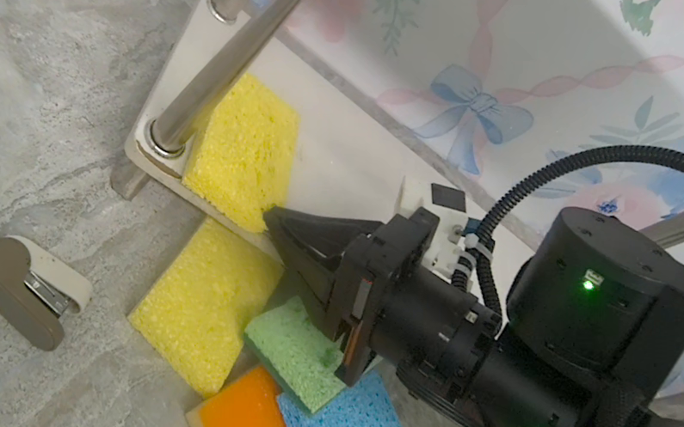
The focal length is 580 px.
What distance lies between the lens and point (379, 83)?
75.3 centimetres

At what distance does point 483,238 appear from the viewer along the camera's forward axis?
0.415m

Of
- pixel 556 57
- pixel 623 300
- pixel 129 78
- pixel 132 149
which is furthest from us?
pixel 556 57

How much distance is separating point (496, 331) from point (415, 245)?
0.193 ft

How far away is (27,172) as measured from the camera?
0.364 m

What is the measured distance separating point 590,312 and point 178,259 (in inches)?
10.06

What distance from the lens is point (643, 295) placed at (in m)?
0.281

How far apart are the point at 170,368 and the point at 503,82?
0.536 metres

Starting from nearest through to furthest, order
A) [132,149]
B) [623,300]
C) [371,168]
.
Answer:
[623,300], [132,149], [371,168]

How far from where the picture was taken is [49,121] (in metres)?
0.391

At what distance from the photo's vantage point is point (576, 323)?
295mm

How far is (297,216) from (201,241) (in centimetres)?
8.3

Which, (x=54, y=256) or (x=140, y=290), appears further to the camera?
(x=140, y=290)

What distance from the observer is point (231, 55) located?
0.311 metres

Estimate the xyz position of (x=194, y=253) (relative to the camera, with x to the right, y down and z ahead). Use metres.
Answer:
(-0.110, 0.027, 0.416)

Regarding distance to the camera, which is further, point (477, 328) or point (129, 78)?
point (129, 78)

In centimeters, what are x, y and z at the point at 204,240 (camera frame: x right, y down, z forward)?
(-10.5, 1.9, 42.7)

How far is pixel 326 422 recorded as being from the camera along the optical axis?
41.9 cm

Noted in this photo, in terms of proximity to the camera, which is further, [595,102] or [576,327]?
[595,102]

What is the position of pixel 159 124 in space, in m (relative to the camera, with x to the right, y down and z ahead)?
(-0.122, -0.055, 0.364)

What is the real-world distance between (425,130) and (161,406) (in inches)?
21.20

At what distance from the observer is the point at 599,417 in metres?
0.299

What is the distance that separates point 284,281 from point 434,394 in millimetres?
185
